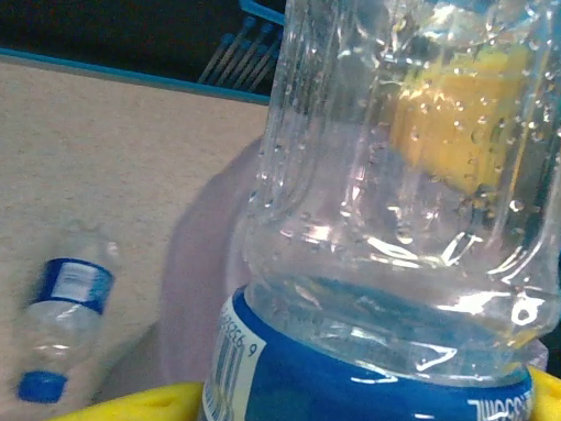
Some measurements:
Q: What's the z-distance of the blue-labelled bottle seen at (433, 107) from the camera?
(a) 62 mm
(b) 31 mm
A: (a) 62 mm
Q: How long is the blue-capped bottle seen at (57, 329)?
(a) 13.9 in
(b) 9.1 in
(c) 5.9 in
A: (c) 5.9 in
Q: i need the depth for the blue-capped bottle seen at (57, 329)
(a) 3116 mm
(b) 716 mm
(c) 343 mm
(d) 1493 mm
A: (c) 343 mm
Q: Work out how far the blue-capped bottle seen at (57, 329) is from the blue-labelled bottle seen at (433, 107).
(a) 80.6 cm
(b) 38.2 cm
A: (b) 38.2 cm
